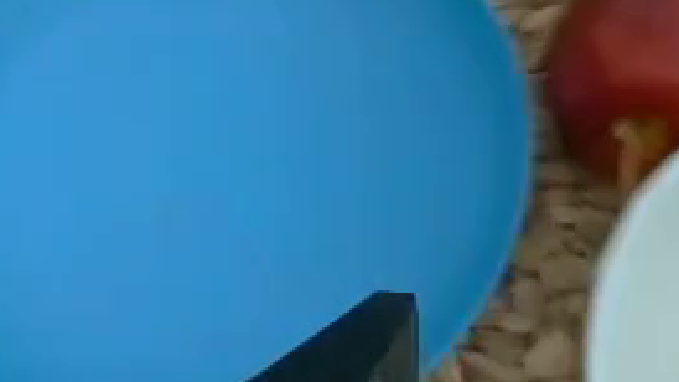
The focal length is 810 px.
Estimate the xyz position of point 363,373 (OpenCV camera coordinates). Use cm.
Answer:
(0.3, 1.7, 7.8)

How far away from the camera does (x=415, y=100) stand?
0.891 ft

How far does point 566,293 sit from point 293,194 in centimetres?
9.6

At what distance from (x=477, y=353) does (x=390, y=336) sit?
17.7cm

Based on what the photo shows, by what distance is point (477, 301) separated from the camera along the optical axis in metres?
0.228

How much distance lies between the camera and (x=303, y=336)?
0.251 metres

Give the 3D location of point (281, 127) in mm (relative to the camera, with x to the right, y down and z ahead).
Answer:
(-18, -21, 277)

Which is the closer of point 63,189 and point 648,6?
point 648,6

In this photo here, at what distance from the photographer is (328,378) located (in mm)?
77

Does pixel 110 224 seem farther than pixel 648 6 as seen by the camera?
Yes

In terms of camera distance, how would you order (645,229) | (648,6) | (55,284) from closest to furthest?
(645,229) → (648,6) → (55,284)

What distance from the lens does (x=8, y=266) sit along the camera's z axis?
265mm

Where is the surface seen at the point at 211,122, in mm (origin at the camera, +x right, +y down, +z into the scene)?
(-40, -23, 279)

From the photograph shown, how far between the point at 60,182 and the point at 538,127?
0.158 m

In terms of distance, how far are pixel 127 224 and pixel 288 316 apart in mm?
59

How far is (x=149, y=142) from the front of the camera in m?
0.278

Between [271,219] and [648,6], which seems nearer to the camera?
[648,6]

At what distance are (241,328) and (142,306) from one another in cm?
3.1

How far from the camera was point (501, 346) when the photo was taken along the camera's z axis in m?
0.256

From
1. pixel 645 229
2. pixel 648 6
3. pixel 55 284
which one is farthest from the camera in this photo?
pixel 55 284

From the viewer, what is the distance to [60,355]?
0.833 ft

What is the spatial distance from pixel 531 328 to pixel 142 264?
12.4 centimetres

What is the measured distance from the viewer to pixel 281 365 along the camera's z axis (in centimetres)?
8.2
